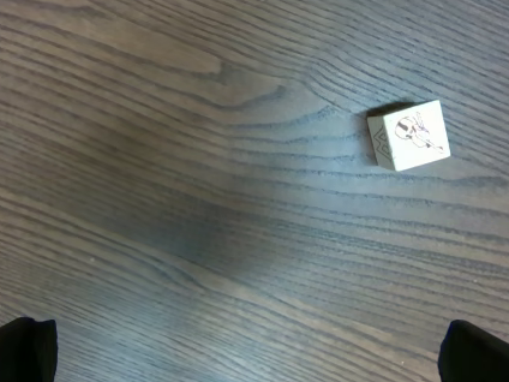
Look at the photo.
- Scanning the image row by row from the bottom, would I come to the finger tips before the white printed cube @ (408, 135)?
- Yes.
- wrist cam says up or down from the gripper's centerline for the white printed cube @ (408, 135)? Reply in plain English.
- Up from the camera's view.
